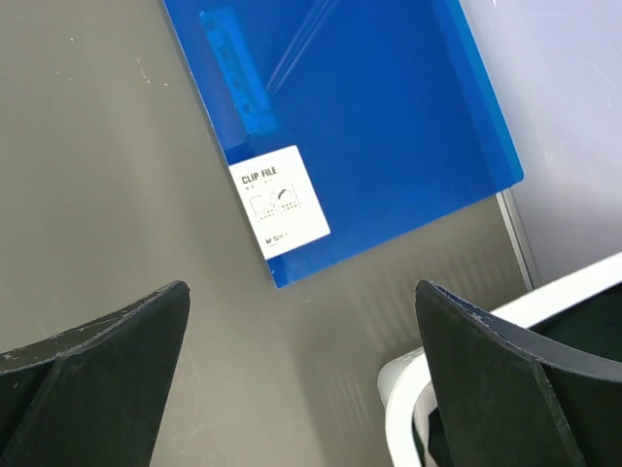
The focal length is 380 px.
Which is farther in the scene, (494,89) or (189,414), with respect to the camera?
(494,89)

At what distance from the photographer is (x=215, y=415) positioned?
269mm

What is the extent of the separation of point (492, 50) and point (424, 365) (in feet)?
1.03

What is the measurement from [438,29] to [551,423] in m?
0.35

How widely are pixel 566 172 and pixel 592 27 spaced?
0.12 meters

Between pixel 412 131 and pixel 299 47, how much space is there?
11.4cm

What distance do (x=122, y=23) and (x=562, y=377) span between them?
32.5 cm

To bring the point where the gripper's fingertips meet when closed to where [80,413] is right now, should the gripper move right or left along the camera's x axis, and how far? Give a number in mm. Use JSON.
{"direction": "left", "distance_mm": 44}

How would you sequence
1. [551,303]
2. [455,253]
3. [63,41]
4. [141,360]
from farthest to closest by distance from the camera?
[455,253], [63,41], [551,303], [141,360]

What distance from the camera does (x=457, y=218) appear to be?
0.33m

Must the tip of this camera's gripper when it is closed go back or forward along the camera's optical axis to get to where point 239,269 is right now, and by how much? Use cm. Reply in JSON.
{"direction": "forward", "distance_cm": 13.1}

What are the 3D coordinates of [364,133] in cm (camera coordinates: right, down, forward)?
(4.4, -8.3, 30.7)

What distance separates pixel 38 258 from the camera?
0.25m

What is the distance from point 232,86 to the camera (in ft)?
0.92

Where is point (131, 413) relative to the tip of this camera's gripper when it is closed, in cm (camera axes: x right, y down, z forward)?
(-4.4, 2.7, -4.8)

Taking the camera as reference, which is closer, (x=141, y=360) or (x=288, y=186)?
(x=141, y=360)

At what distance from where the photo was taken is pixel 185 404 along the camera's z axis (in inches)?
10.42

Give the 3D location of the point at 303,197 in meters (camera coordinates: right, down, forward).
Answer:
(-0.005, -0.030, 0.288)

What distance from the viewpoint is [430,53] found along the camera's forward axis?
0.33 meters

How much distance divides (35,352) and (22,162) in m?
0.23

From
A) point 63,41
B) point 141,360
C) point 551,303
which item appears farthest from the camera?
point 63,41

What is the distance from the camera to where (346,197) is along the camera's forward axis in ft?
0.98

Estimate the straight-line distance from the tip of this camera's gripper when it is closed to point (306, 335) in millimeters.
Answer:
150

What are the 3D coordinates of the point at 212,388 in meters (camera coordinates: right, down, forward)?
(-0.070, 0.108, 0.270)

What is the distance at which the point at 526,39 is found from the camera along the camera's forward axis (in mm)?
327

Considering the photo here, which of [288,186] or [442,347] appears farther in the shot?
[288,186]

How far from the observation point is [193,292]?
0.27m
